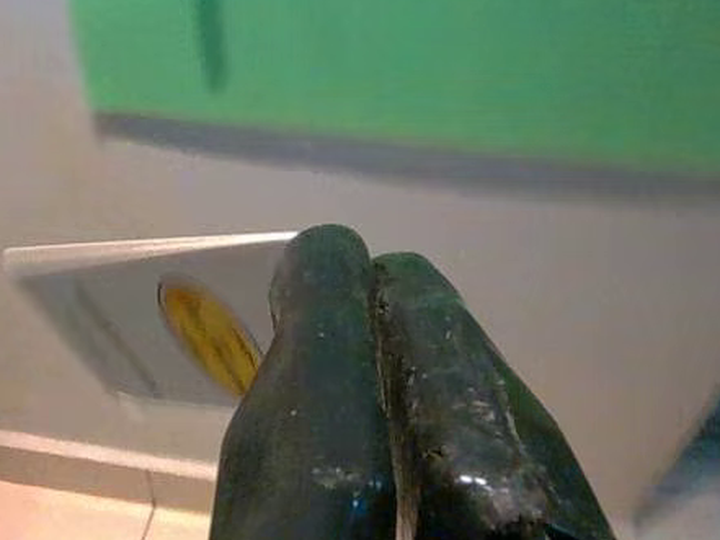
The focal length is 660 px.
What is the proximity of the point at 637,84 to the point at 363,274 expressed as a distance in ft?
1.431

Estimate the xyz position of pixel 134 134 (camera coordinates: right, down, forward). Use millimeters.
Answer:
(-183, -110, 520)

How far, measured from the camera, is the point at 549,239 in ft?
1.818

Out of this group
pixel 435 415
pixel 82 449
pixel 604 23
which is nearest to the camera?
pixel 435 415

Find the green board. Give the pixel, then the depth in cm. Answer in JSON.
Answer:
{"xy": [475, 5], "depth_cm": 43.0}

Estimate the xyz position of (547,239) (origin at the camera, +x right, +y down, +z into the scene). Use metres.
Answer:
(0.153, -0.026, 0.554)

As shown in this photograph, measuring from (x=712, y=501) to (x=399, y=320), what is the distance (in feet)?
3.355

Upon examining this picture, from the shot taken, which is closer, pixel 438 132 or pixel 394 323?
pixel 394 323

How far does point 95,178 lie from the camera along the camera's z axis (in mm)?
552

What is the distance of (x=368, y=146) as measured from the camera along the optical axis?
0.507 m

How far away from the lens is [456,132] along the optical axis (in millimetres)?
493

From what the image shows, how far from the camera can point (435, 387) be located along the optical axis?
65 millimetres

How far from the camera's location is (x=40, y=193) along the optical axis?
1.864 ft

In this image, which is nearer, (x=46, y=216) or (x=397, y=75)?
(x=397, y=75)

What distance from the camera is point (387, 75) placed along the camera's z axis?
0.466 meters

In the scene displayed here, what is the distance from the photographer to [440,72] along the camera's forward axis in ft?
1.514

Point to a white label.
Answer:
(154, 309)

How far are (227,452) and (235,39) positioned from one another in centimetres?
43.9

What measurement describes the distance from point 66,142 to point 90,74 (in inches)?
2.97
